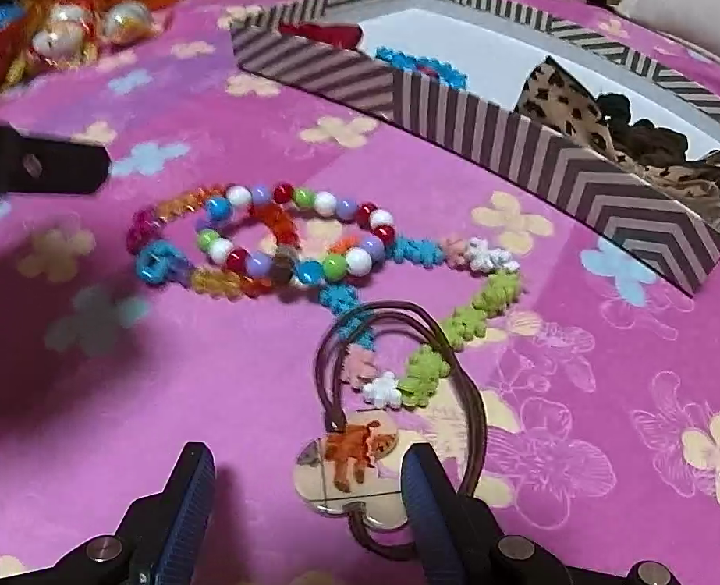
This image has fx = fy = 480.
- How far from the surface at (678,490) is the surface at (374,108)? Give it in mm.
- 235 mm.
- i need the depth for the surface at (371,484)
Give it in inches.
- 4.9 in.
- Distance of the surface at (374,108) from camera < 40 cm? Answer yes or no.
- Yes.
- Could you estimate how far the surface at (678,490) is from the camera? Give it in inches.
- 5.0 in.
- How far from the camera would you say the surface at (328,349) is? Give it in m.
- 0.157 m.
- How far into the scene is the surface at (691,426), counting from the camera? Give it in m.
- 0.142 m.
